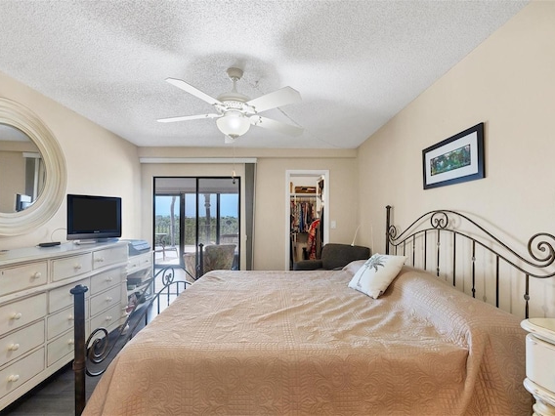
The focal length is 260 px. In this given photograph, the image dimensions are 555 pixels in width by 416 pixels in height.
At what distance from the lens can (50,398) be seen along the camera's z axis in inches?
74.6

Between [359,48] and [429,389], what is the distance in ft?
6.22

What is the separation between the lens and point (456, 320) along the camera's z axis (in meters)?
1.26

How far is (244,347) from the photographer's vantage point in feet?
3.99

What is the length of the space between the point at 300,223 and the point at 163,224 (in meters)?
2.62

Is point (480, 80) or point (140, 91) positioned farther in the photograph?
point (140, 91)

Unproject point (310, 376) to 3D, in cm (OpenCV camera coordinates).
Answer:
(14, 74, 113)

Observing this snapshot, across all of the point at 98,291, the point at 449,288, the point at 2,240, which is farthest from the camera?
the point at 98,291

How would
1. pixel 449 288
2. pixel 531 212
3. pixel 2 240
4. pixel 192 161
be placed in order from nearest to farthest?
1. pixel 531 212
2. pixel 449 288
3. pixel 2 240
4. pixel 192 161

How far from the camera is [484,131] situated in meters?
1.62

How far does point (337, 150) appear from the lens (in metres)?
4.18

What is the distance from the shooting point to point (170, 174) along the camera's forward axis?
14.2 feet

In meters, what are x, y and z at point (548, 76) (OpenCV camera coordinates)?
(1.29, -0.63, 1.23)

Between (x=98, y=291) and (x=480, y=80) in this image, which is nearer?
(x=480, y=80)

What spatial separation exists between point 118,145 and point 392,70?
3.52 meters

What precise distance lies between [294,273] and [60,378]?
2191 millimetres

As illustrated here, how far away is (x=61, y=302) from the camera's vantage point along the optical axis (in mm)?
2067

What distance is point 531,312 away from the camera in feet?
4.39

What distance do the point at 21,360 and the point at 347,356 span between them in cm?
216

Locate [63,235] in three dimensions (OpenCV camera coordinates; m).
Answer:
(-2.17, 0.28, 2.62)

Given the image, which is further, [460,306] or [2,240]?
[2,240]

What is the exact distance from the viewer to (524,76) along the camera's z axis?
1.35 meters

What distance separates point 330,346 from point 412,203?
5.88ft
